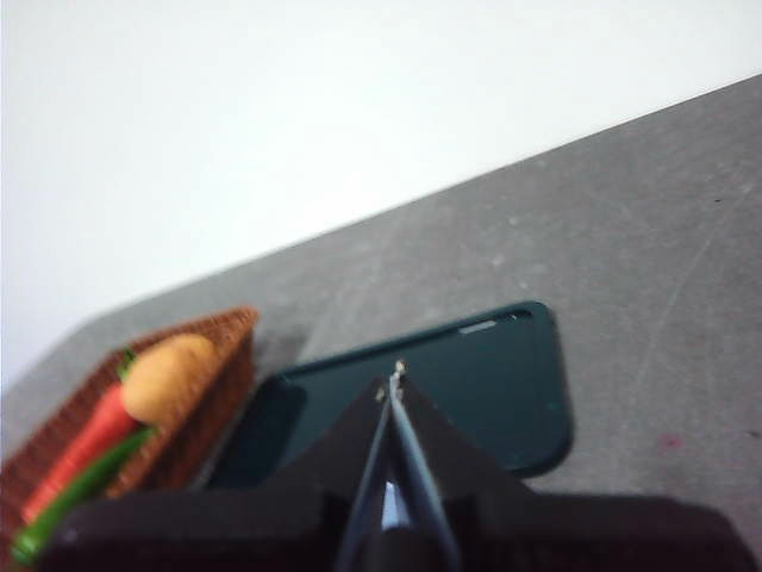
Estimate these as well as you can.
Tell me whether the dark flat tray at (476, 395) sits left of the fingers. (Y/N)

N

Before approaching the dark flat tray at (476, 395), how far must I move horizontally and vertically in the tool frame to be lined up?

right by 58mm, down by 126mm

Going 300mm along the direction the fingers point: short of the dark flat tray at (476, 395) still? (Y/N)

N

